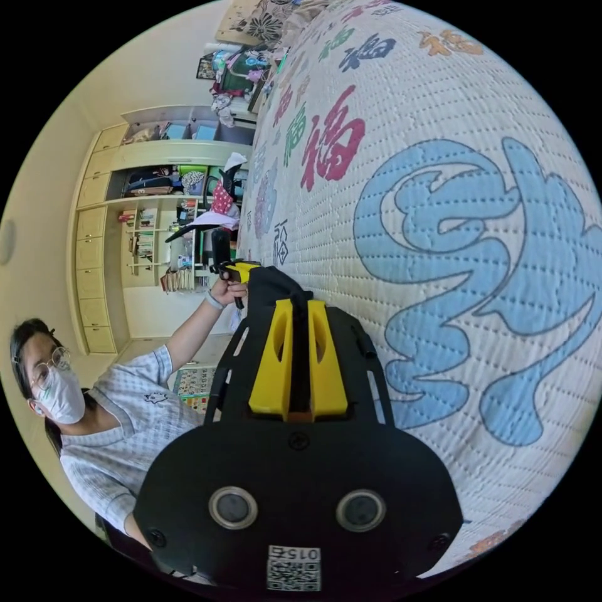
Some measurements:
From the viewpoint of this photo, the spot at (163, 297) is 2.071 m away.
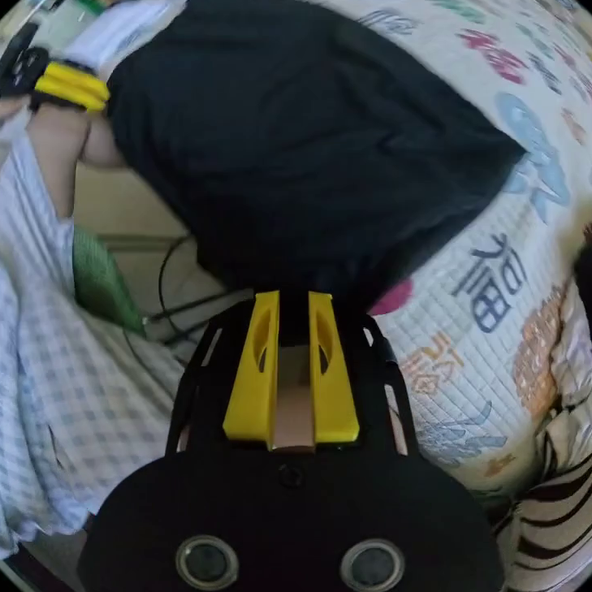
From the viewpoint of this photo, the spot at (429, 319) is 0.173 m away.
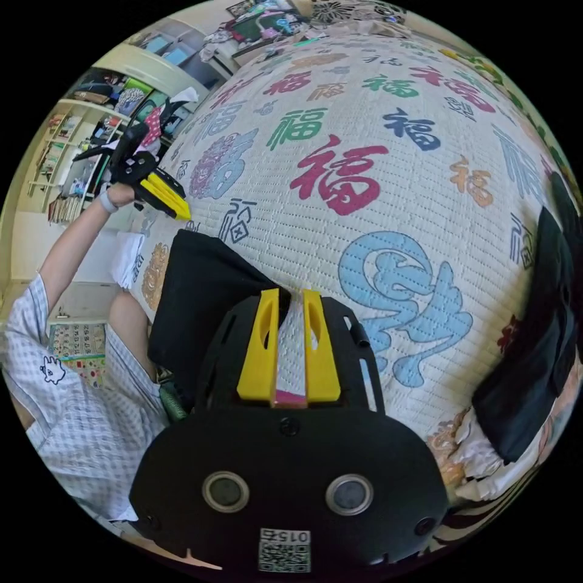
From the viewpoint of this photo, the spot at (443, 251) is 0.120 m away.
